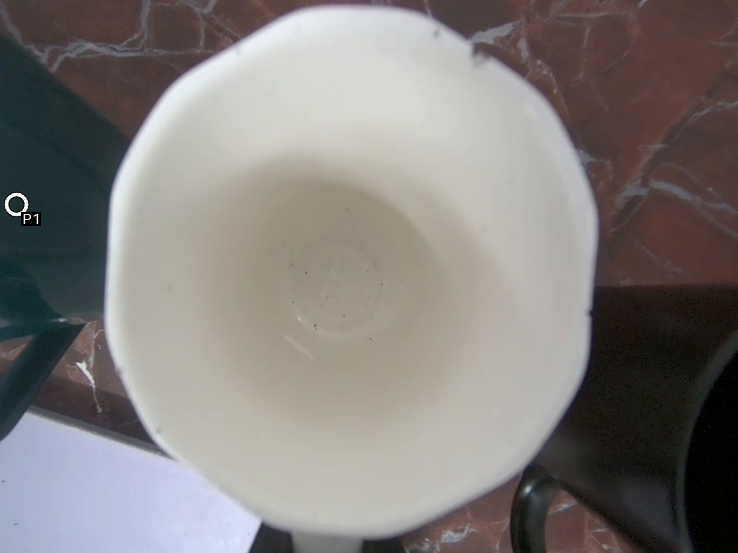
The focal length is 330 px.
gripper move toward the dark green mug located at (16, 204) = 0.06 metres left, then 0.07 metres up, then 0.01 metres forward.
